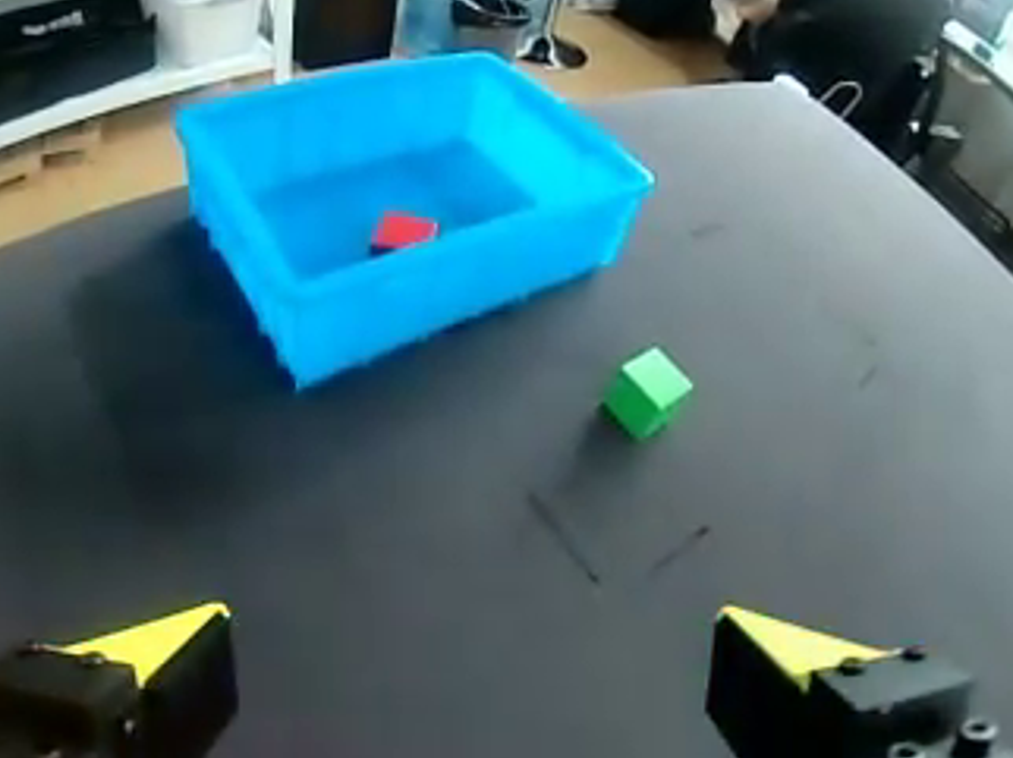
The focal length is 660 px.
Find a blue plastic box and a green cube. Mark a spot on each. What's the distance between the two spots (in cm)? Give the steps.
Blue plastic box: pixel (457, 143), depth ≈ 46.3 cm
Green cube: pixel (646, 391), depth ≈ 31.4 cm
Difference in the image plane ≈ 20.1 cm
Depth difference = 46.3 - 31.4 = 14.9 cm
Straight-line distance = √(difference in the image plane² + depth difference²) = √(20.1² + 14.9²) = 25.0 cm
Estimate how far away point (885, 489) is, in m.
0.340
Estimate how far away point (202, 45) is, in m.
1.519
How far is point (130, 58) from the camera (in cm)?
143.9
